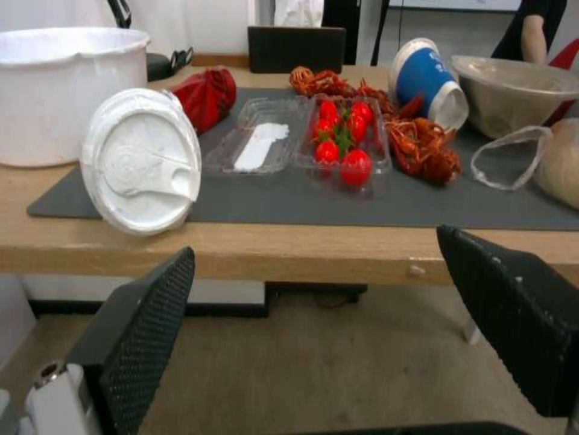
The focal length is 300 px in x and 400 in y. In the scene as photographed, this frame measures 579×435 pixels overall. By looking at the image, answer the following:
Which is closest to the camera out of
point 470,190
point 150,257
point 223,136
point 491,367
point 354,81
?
point 150,257

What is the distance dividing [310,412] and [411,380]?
1.241 feet

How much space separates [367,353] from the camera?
43.81 inches

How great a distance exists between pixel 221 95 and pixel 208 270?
0.866 feet

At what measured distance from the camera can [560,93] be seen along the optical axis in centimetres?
33.7

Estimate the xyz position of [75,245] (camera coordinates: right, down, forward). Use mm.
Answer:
(-181, 16, 248)

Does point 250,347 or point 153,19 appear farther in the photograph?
point 250,347

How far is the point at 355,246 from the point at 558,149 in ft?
0.801

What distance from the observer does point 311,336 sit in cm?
115.6

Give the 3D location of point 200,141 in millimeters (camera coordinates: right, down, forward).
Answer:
(-122, -82, 408)

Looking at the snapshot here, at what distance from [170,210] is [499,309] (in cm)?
22.5

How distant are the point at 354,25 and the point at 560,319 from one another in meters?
2.758

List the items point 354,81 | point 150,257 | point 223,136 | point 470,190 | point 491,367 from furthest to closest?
point 491,367, point 354,81, point 223,136, point 470,190, point 150,257

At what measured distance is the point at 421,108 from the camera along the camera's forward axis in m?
0.421

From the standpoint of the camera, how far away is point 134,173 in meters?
0.221

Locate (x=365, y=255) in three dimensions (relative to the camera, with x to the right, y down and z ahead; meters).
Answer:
(0.062, 0.021, 0.236)

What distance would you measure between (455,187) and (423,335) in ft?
3.262

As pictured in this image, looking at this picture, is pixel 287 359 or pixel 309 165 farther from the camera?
pixel 287 359

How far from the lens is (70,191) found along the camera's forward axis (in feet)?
1.006

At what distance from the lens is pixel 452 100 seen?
0.404m

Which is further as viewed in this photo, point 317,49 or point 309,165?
point 317,49

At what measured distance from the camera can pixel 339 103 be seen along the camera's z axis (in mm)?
453

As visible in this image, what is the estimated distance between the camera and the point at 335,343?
113.8cm
